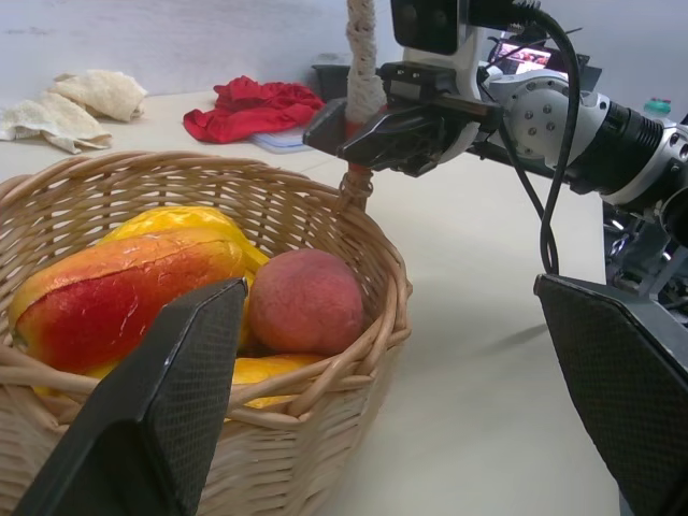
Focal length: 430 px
Query: Which of the spot at pixel (525, 113) and the spot at pixel (22, 373) is the camera farther from?
Result: The spot at pixel (525, 113).
Query: Estimate the distance from the camera to the spot at pixel (145, 258).
Result: 19.1cm.
Query: How far is the spot at pixel (178, 456) from where the picture was taken?
Result: 6.3cm.
Query: What's the spatial distance between the spot at pixel (525, 113) and the spot at pixel (22, 373)?
Result: 29.8cm.
Query: How far does the camera sit from the spot at pixel (273, 469)?
Result: 14.1cm.
